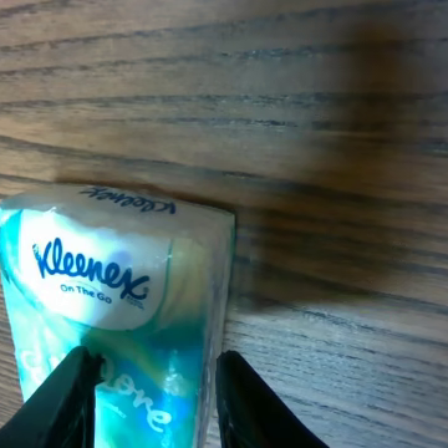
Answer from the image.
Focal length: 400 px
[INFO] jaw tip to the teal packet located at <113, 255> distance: 32 millimeters
